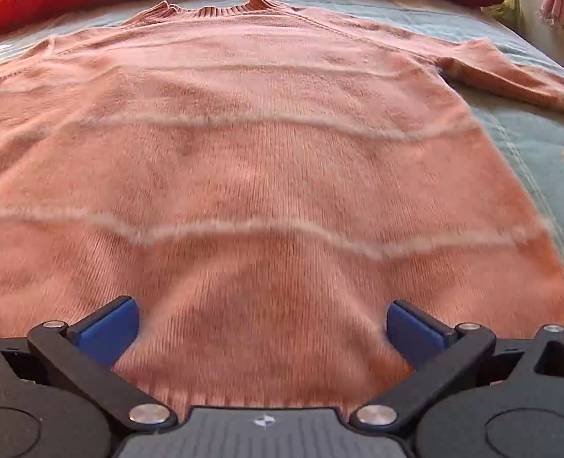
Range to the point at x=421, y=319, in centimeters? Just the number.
11.3
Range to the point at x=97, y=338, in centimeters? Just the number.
9.9
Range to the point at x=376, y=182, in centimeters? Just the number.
20.3
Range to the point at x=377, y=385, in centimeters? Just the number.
13.2
